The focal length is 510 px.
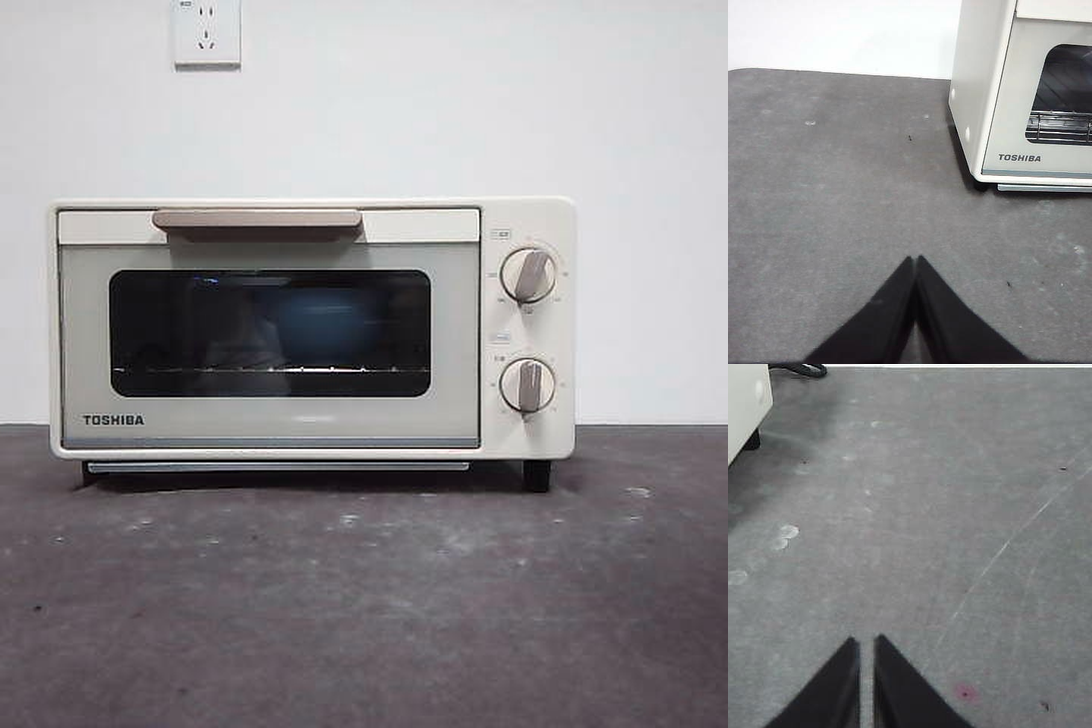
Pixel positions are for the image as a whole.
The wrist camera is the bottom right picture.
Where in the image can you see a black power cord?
(796, 366)

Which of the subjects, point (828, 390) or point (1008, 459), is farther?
point (828, 390)

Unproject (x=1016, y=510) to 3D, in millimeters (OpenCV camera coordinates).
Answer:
(80, -26, 394)

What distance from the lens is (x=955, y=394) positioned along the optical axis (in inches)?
23.71

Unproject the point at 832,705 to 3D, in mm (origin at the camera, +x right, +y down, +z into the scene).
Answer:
(-13, 27, 88)

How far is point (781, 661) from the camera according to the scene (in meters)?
0.268

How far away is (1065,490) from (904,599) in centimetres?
18.4

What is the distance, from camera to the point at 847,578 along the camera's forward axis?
0.325 metres

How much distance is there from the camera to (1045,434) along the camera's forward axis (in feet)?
1.680

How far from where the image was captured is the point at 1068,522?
38.3 centimetres

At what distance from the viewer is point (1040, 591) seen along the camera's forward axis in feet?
1.054

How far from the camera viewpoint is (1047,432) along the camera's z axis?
517 mm

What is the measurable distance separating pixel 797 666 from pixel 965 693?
86 mm

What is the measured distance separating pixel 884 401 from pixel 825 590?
330 mm

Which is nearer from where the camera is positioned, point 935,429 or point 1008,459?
point 1008,459

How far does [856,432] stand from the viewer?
20.13 inches

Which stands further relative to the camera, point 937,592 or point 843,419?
point 843,419

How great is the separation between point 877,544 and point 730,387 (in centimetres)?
16.4
